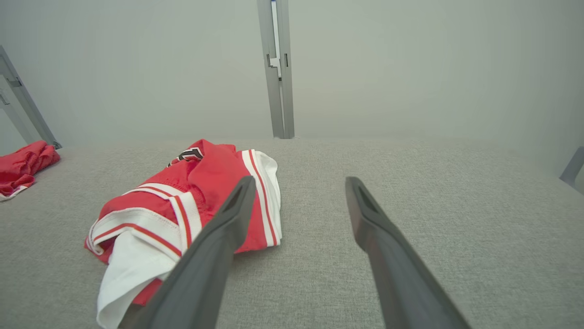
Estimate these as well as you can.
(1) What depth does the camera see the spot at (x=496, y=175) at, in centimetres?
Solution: Somewhere near 32.1cm.
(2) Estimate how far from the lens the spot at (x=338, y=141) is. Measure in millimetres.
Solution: 444mm or so.
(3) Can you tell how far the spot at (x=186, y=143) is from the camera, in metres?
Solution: I'd estimate 0.473m.
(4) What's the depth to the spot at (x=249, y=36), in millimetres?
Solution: That's 635mm.
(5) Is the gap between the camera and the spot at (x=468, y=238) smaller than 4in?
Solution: no
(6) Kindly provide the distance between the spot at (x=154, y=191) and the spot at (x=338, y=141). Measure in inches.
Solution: I'd say 12.9in.
